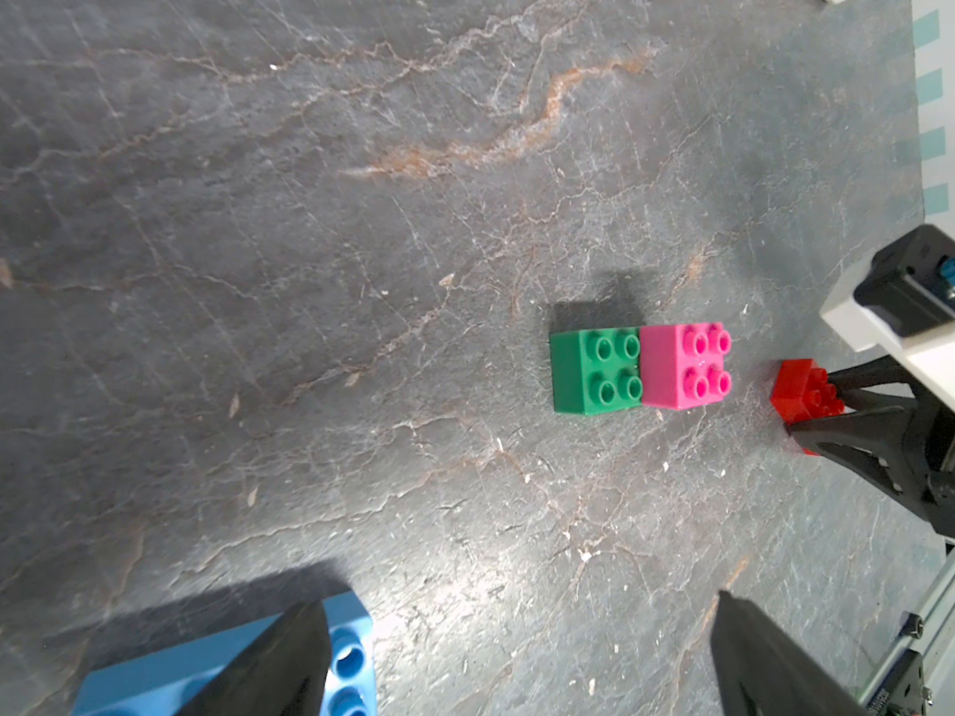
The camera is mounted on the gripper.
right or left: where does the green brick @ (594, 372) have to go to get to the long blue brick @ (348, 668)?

left

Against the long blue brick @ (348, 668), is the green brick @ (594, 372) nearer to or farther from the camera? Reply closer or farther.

farther

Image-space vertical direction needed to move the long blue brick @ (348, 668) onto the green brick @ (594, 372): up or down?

up

